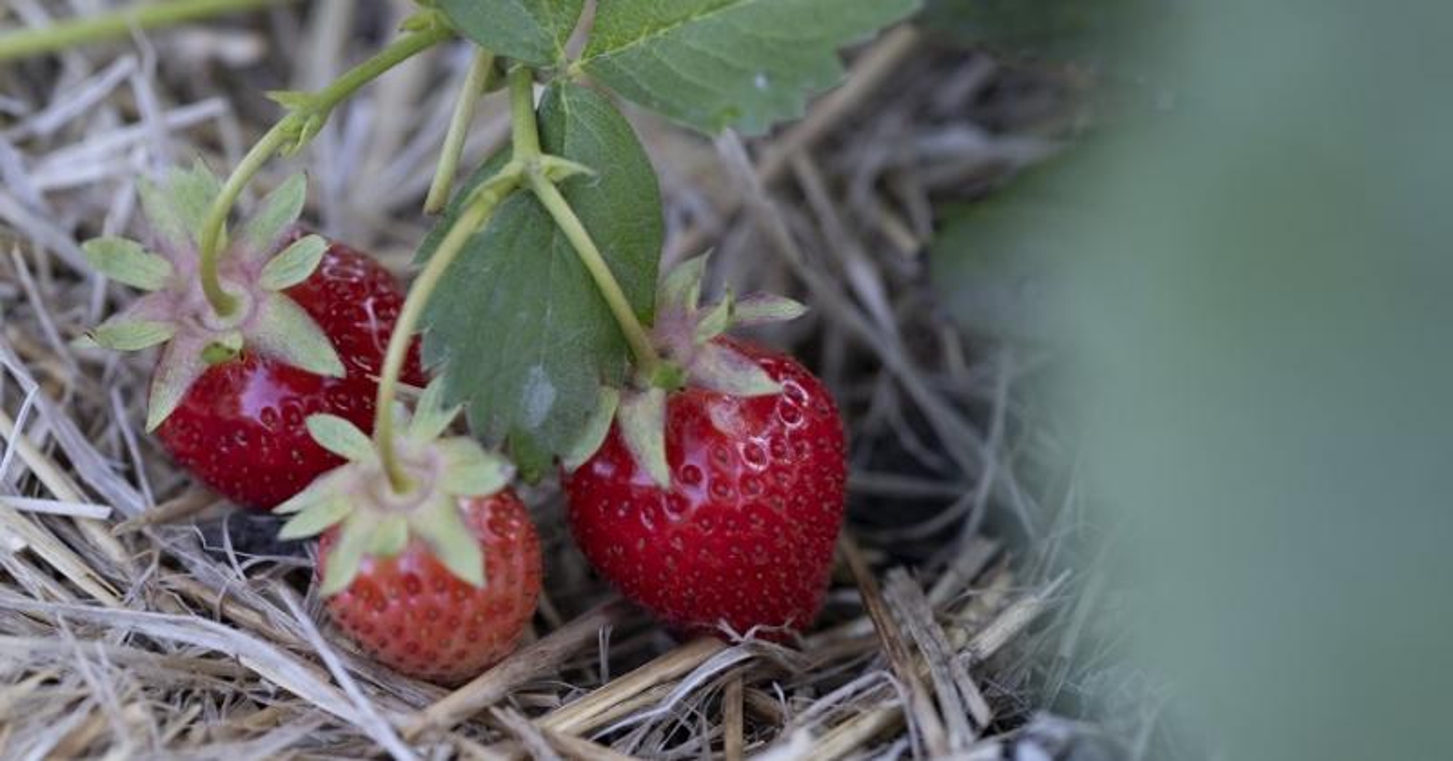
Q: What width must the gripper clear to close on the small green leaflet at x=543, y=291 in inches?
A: about 1.0 inches
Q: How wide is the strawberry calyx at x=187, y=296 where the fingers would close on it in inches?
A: about 1.1 inches
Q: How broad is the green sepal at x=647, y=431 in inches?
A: about 0.2 inches
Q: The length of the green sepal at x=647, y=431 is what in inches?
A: about 0.4 inches
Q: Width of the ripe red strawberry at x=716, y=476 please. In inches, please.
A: about 1.2 inches
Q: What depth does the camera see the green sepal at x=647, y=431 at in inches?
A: about 10.7 inches
